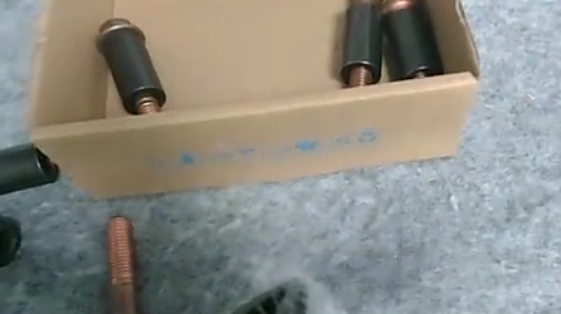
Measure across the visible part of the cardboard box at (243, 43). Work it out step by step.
Actual size ≈ 15.9 cm
Edge pixels: (37, 43), (473, 43)
Size in the image = 473 - 37 = 436 px
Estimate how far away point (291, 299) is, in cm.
11.8
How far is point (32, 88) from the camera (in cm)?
20.0
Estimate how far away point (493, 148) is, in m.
0.24
